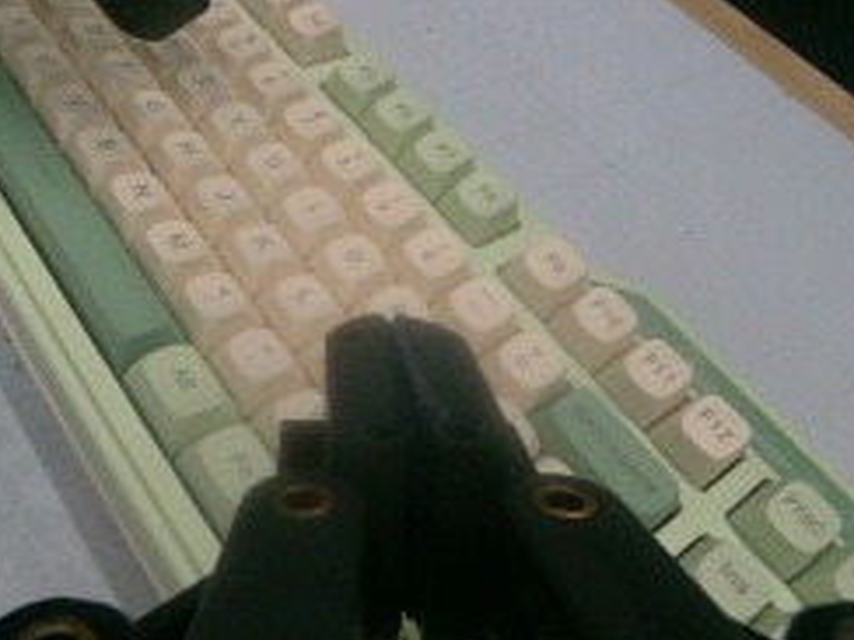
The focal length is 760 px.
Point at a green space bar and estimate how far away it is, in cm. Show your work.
Pixel: (120, 309)
Edges: (21, 219), (79, 181)
Span in the image = sqrt((79 - 21)**2 + (219 - 181)**2) = 69 px
Actual span ~ 1.7 cm
Depth = focal length * actual span / span in the image = 760 * 1.7 / 69 = 18.7 cm
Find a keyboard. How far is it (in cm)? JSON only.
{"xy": [208, 190], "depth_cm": 19.8}
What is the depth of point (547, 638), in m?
0.063
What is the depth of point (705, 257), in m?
0.285
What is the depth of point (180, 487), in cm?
15.7
